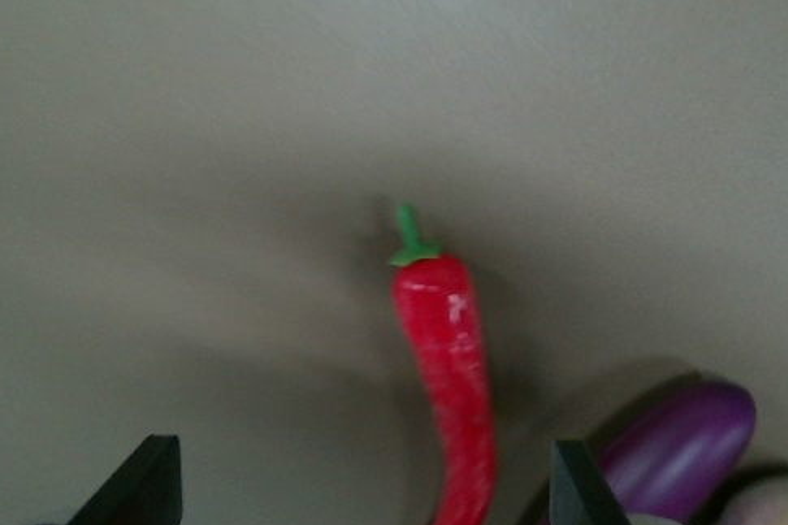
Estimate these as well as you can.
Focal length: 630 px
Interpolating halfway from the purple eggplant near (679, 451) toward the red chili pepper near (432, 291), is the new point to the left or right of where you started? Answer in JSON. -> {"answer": "left"}
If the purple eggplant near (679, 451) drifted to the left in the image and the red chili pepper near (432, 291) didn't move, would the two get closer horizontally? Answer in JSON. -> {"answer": "yes"}
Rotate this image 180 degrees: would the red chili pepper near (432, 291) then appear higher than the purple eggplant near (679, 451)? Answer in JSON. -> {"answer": "no"}
